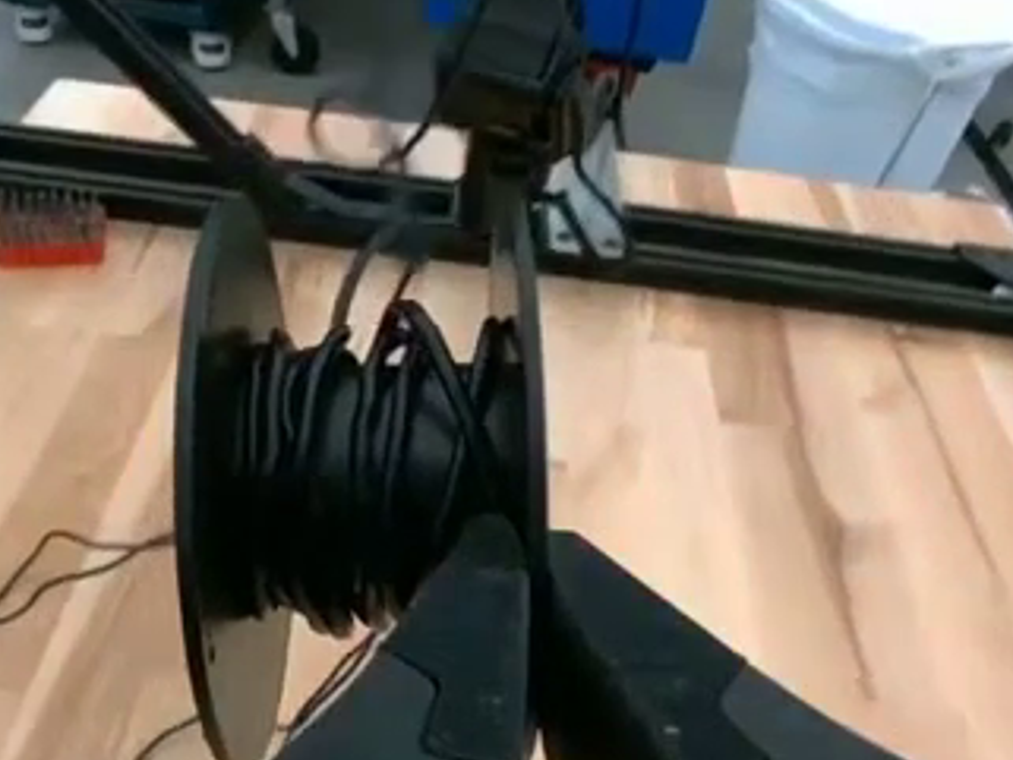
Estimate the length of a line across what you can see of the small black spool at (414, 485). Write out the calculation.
Real size ≈ 4.0 cm
Edges: (175, 485), (544, 485)
Size in pixels = 544 - 175 = 369 px
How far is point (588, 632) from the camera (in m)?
0.080
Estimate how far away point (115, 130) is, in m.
0.749
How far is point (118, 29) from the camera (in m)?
0.583
